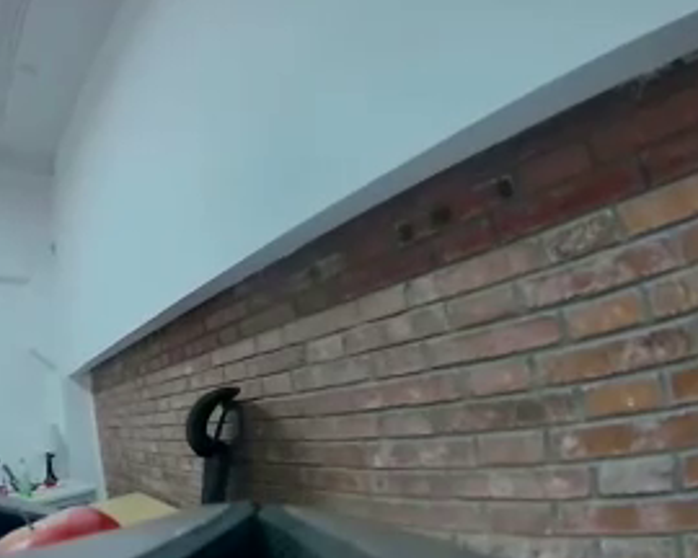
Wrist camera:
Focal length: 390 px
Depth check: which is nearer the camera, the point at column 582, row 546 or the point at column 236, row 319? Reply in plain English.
Of the point at column 582, row 546 and the point at column 236, row 319, the shallower in depth is the point at column 582, row 546.
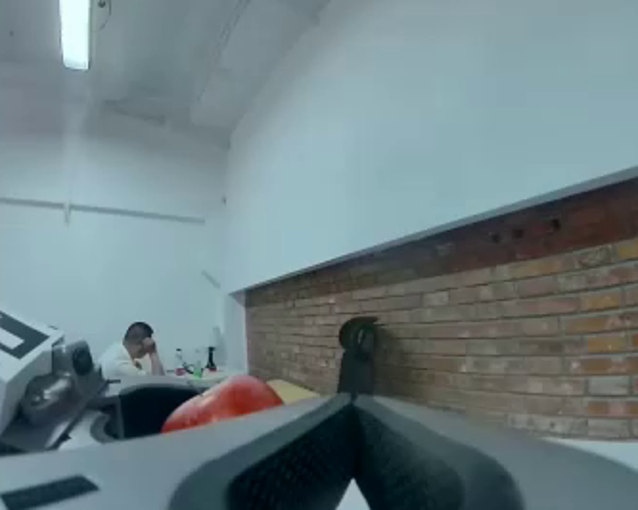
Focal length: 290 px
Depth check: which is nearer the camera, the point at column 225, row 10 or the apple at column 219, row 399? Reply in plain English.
Of the point at column 225, row 10 and the apple at column 219, row 399, the shallower in depth is the apple at column 219, row 399.
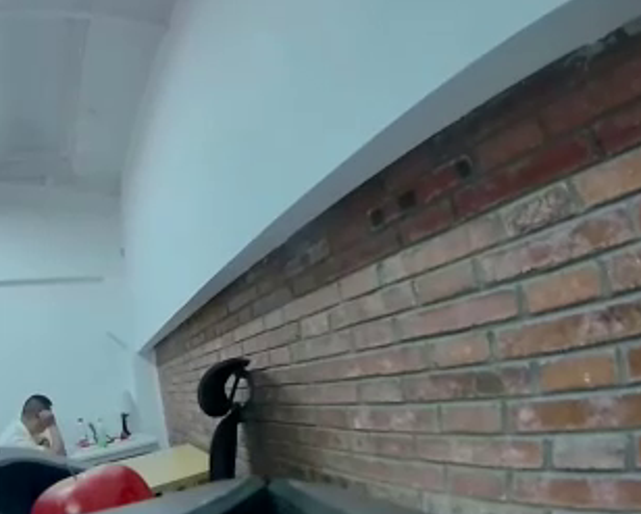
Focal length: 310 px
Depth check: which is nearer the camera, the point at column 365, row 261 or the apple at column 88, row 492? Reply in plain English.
Of the point at column 365, row 261 and the apple at column 88, row 492, the shallower in depth is the apple at column 88, row 492.
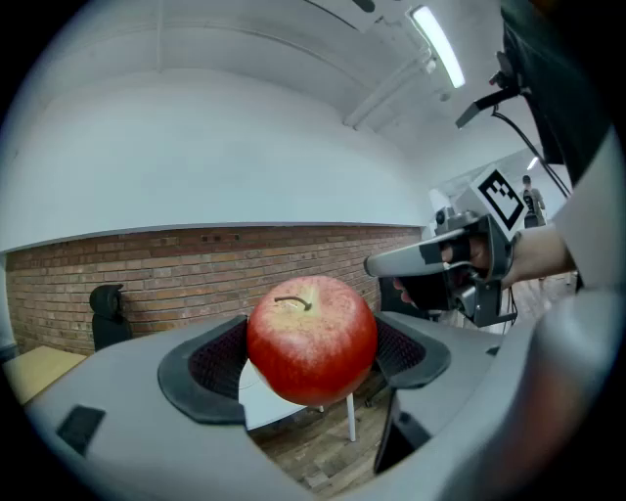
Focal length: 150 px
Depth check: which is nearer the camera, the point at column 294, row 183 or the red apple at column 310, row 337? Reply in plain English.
Of the point at column 294, row 183 and the red apple at column 310, row 337, the shallower in depth is the red apple at column 310, row 337.
